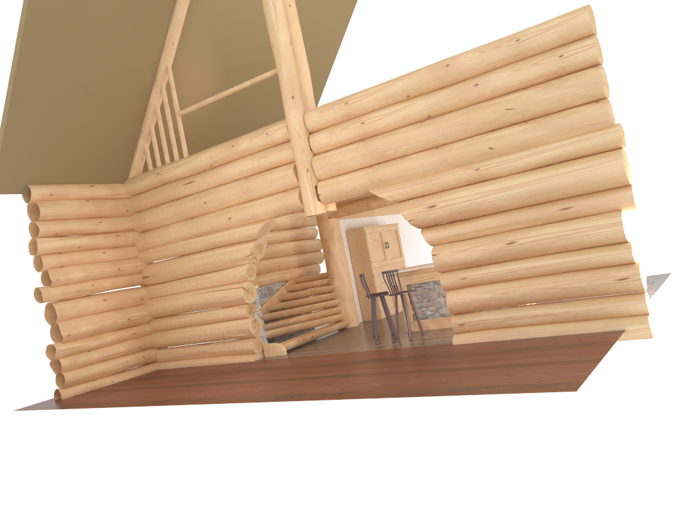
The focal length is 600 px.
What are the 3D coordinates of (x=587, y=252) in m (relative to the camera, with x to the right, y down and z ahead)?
(3.40, -0.12, 8.60)

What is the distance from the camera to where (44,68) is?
11.2m

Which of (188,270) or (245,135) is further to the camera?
(188,270)

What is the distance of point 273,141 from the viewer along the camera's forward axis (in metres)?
11.6

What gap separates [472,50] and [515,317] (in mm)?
4128

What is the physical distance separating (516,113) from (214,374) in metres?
7.15

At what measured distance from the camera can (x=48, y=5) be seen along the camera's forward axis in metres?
10.7

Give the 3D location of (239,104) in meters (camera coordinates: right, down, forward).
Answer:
(-2.82, -4.05, 15.60)

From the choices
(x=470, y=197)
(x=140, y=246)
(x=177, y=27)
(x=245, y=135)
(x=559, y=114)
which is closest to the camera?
(x=559, y=114)

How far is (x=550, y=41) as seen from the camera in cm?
860

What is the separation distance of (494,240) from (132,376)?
342 inches

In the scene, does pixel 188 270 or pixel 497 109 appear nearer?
pixel 497 109

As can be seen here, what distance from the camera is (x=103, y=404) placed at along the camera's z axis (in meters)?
10.5

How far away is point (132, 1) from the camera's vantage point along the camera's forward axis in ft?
38.9

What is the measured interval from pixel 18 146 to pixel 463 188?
8.48m

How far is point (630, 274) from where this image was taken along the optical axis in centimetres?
825

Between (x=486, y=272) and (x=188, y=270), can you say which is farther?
(x=188, y=270)

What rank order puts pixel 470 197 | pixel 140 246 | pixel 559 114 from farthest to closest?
pixel 140 246 → pixel 470 197 → pixel 559 114

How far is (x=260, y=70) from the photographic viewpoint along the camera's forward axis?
1554cm

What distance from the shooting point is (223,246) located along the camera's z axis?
12742mm

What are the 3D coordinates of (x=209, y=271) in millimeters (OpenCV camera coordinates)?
(-3001, 213, 13016)

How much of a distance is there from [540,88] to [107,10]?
823cm

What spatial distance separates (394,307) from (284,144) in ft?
20.6
